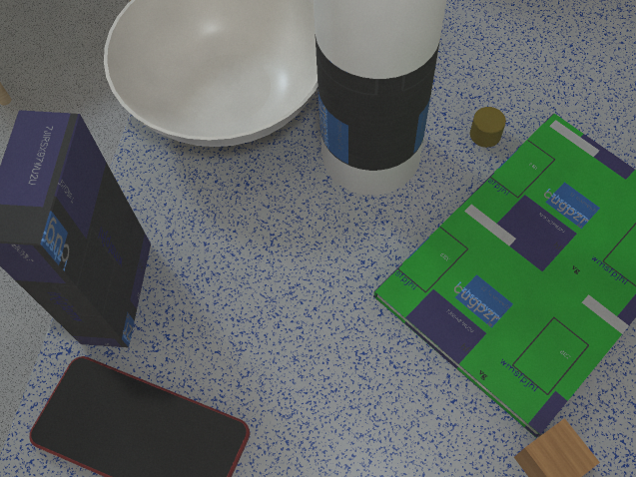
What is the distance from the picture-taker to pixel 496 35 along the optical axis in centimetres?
70.1

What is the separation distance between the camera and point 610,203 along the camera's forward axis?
1.963ft

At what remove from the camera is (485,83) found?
0.675 meters

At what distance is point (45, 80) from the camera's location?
5.849 feet

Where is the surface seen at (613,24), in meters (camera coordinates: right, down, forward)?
(0.291, -0.211, 0.702)

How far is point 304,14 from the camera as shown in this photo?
26.01 inches

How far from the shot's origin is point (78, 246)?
0.460 meters

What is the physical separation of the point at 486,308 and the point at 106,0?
163.7 cm

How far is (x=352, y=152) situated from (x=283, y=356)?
169 mm

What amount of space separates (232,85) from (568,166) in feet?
1.024

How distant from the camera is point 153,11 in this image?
0.670m

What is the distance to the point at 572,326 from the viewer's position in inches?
21.68

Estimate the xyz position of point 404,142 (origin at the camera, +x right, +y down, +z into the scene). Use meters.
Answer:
(0.068, -0.075, 0.564)

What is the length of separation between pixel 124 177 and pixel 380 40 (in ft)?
0.948

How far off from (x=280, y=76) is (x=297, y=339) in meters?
0.256

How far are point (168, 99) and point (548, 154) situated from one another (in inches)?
13.53

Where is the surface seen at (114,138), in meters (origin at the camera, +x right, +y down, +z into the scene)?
(-0.469, -0.231, 1.700)

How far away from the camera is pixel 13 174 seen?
0.431 meters
